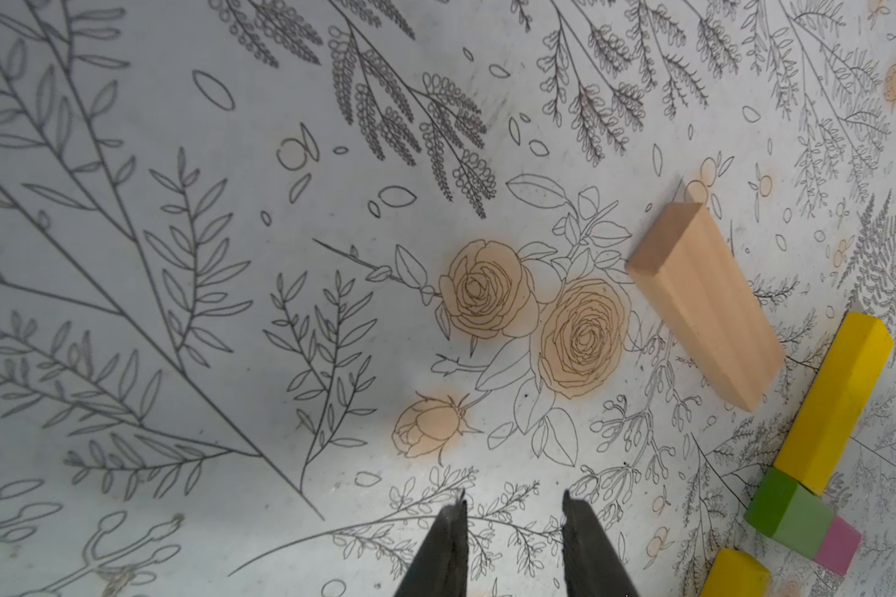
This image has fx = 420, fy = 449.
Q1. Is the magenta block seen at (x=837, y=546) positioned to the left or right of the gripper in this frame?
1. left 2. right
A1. 2

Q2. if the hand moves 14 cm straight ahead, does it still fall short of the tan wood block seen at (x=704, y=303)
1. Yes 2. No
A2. 2

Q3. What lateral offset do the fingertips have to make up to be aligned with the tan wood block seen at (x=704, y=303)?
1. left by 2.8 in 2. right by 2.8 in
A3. 2

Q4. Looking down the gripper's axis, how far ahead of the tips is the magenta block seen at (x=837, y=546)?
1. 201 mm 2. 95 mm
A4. 2

